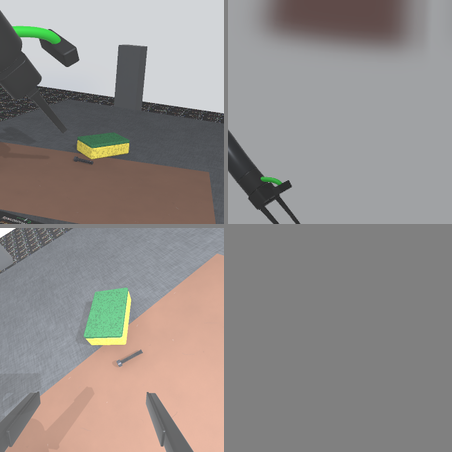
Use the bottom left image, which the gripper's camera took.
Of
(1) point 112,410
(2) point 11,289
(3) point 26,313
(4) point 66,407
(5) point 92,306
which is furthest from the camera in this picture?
(2) point 11,289

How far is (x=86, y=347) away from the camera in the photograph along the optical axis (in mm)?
243

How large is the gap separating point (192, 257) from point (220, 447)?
27.0cm

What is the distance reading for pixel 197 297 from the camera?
8.80 inches

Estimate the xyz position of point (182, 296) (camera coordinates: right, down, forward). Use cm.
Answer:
(10.5, -6.4, 23.2)

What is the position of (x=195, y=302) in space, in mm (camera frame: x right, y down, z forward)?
(118, -53, 220)

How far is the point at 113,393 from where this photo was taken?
194mm

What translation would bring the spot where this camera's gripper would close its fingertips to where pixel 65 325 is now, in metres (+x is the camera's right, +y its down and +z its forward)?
(-0.071, -0.065, 0.174)

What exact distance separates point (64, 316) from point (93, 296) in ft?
0.218

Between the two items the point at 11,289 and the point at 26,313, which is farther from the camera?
the point at 11,289

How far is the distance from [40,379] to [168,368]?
7.42 inches

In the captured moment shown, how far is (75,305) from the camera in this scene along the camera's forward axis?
0.300 m

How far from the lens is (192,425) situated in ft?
0.508

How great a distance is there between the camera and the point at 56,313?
12.07 inches

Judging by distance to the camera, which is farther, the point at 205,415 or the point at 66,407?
the point at 66,407

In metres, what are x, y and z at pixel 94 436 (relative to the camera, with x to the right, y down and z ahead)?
(-0.020, 0.110, 0.178)

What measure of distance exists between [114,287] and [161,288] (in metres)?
0.084

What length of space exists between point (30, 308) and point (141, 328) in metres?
0.256

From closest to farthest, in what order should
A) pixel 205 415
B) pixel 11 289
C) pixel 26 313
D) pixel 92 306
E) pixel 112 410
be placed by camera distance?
pixel 205 415 < pixel 112 410 < pixel 92 306 < pixel 26 313 < pixel 11 289

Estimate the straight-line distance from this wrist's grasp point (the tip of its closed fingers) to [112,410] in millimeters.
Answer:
90

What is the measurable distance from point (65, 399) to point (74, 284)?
0.236 metres

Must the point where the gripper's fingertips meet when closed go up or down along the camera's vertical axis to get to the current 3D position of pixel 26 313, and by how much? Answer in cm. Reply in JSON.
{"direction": "up", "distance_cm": 9.8}

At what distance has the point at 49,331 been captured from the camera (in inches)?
11.36

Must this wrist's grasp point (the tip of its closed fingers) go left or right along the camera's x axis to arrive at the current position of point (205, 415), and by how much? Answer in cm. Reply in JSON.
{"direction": "right", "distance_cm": 10.6}

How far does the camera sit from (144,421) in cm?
17.0

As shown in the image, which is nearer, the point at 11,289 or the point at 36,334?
the point at 36,334

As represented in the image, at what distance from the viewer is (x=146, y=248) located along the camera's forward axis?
0.317m
